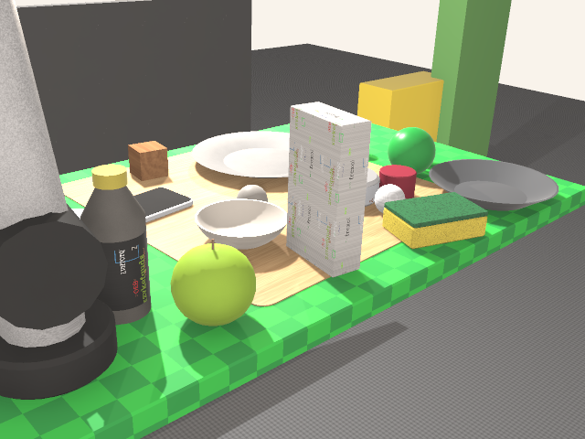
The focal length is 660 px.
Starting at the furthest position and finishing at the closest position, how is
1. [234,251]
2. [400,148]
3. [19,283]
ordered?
[400,148]
[234,251]
[19,283]

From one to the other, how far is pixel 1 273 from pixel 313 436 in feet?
4.30

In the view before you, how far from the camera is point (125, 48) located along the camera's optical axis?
4.229 ft

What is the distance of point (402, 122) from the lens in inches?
105.70

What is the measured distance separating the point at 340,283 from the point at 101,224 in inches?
10.15

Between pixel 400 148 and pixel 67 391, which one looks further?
pixel 400 148

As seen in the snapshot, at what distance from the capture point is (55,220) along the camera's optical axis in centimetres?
47.8

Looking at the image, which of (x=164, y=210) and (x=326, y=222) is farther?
(x=164, y=210)

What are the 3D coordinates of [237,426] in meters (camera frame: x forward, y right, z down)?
(1.677, -0.140, 0.523)

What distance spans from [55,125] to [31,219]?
32.50 inches

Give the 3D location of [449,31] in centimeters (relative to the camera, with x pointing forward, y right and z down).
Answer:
(270.9, 64.0, -76.7)

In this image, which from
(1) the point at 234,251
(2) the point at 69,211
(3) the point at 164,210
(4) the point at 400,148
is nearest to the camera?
(2) the point at 69,211

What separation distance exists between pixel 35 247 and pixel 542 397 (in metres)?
1.67

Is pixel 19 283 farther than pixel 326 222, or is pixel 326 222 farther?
pixel 326 222

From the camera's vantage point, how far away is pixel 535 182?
95.4 cm

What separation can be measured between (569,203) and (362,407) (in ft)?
3.22

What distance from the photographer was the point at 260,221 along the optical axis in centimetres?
81.3

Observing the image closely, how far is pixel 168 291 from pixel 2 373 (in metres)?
0.20

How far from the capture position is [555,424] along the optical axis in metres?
1.72

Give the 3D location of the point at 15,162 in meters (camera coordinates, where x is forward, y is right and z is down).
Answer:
(0.461, -0.193, -0.040)

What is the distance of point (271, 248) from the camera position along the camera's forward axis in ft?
2.52

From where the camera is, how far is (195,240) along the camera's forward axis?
0.78 metres

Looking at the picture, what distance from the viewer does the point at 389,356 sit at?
6.468 feet
